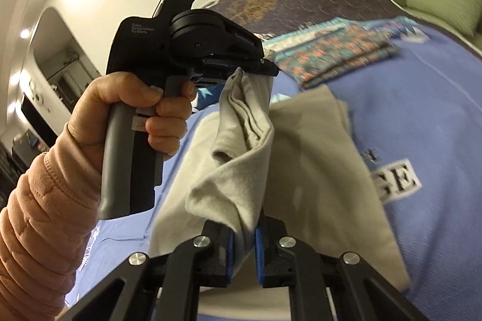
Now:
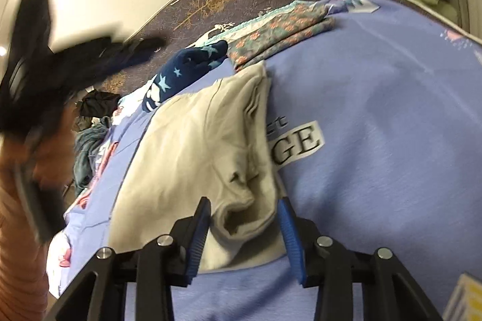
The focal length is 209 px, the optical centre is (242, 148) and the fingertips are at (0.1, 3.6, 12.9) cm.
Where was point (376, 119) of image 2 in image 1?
[461, 165]
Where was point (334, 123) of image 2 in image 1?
[425, 164]
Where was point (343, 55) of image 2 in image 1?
[412, 88]
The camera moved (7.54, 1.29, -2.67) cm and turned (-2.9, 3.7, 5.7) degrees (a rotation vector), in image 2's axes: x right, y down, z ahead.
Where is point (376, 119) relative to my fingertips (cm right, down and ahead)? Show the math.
In image 1: (461, 165)
Lens distortion: too large to triangulate
Depth by eye ≈ 14.7 cm
Right of the camera ≈ 11.1 cm
Down from the camera ≈ -2.4 cm
From the fingertips = (right, down, depth) − fingertips = (11.1, -2.4, 14.7) − (0.1, 3.6, 12.9) = (11.0, -6.0, 1.8) cm
Would the fingertips close on that exact spot? no
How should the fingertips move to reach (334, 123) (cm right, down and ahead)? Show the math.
In image 1: (425, 164)
Lens distortion: too large to triangulate
Depth by eye ≈ 17.2 cm
Right of the camera ≈ 8.1 cm
Down from the camera ≈ -2.3 cm
From the fingertips = (right, down, depth) − fingertips = (8.1, -2.3, 17.2) − (0.1, 3.6, 12.9) = (8.0, -5.9, 4.3) cm
Would the fingertips close on that exact spot? no
